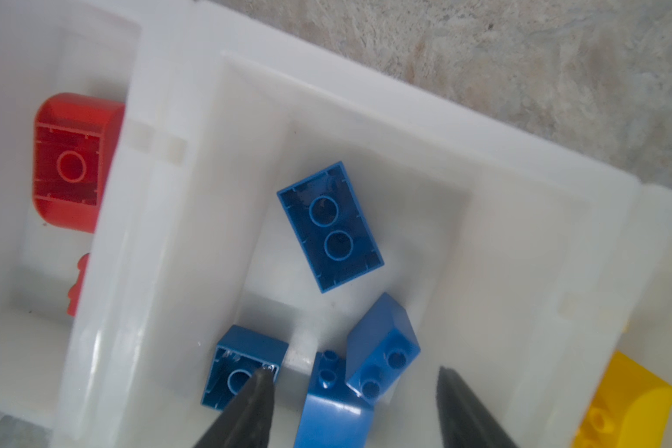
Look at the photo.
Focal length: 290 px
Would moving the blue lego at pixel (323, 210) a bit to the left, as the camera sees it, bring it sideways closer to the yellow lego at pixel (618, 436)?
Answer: no
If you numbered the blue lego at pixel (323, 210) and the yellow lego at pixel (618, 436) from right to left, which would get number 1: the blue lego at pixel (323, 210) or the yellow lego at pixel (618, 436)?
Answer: the yellow lego
